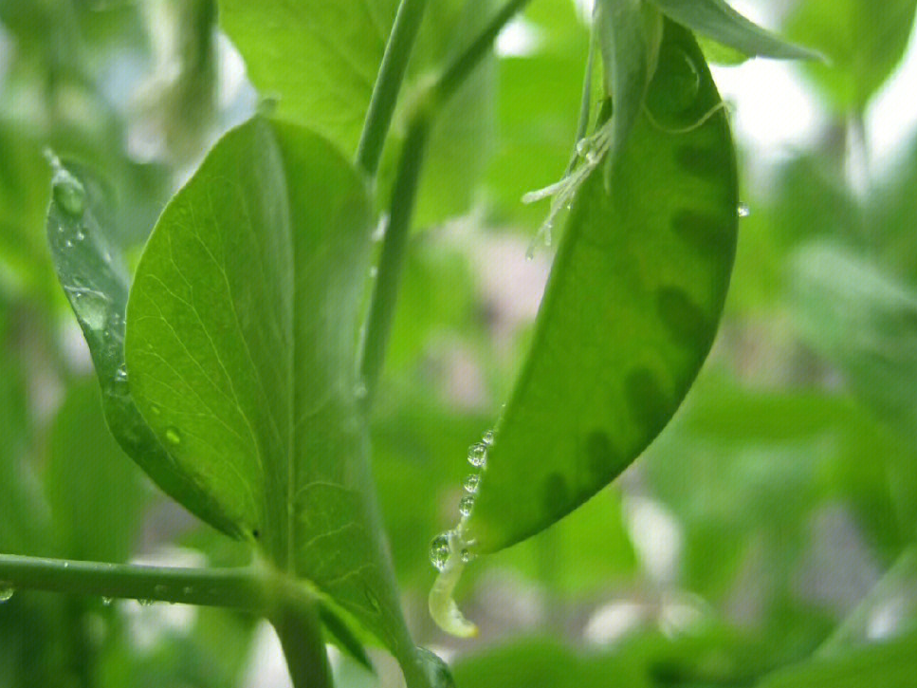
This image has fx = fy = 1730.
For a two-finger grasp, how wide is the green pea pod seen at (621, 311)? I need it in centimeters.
1.7 centimeters
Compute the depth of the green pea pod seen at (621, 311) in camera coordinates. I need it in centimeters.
17.0 centimeters
